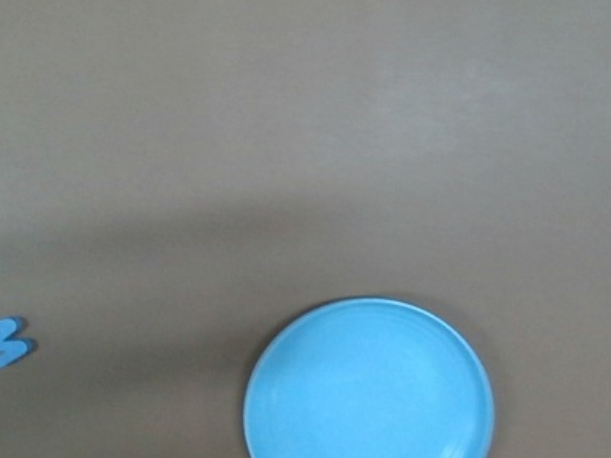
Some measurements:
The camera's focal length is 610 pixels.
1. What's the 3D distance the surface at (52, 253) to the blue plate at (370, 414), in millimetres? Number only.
284
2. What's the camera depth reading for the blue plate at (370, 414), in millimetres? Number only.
495
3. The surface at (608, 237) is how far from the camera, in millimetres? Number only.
474
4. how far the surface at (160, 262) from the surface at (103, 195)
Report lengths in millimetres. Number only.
67
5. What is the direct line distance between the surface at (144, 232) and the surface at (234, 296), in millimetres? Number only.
85
